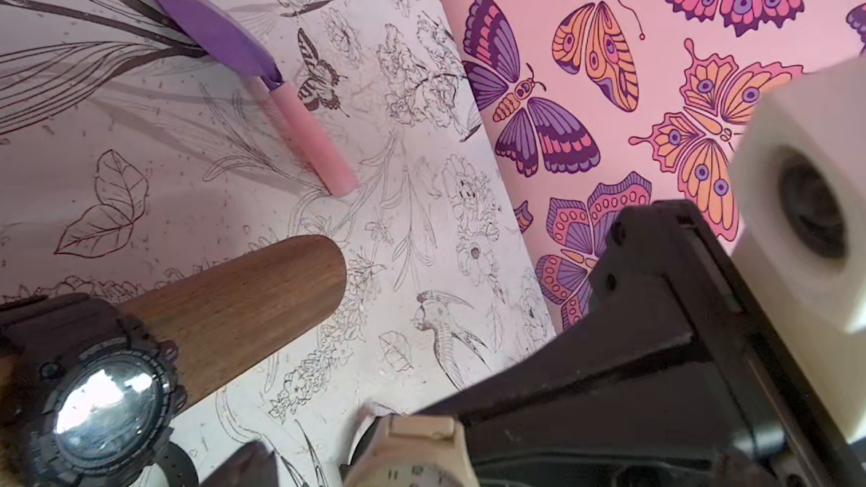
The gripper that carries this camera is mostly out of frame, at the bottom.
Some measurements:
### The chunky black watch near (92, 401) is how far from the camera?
17 centimeters

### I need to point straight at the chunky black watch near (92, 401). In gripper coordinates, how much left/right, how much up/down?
Left 14 centimeters and down 5 centimeters

